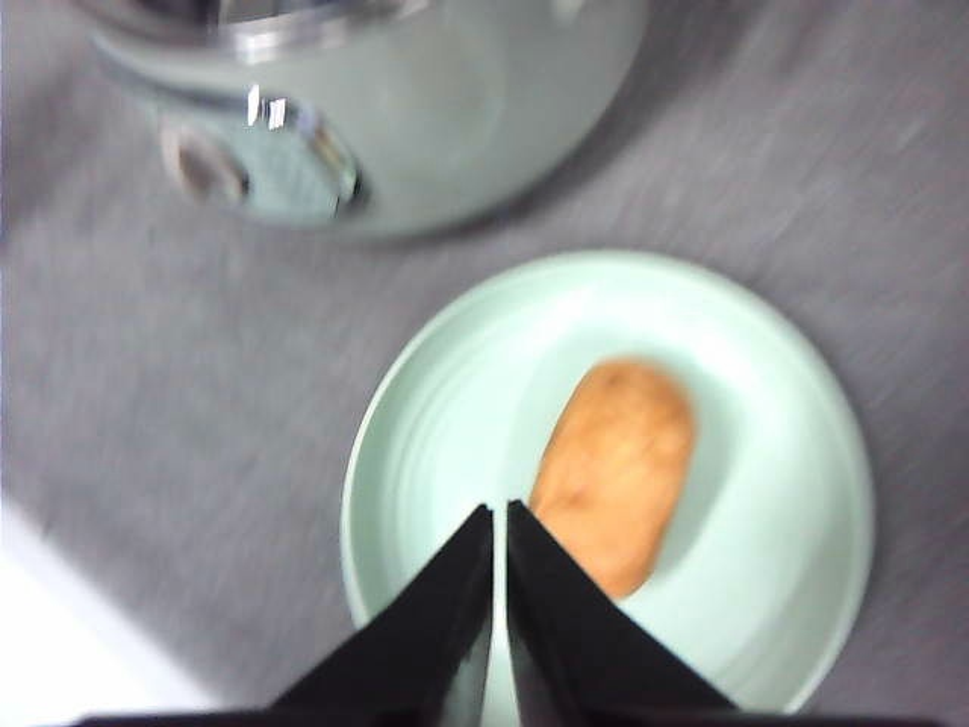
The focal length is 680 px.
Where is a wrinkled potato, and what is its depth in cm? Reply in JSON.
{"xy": [621, 446], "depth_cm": 24.0}
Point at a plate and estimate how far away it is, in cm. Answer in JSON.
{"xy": [754, 589], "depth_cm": 26.3}
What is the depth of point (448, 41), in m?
0.23
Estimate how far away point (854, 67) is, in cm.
33.3
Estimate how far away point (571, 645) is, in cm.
7.8
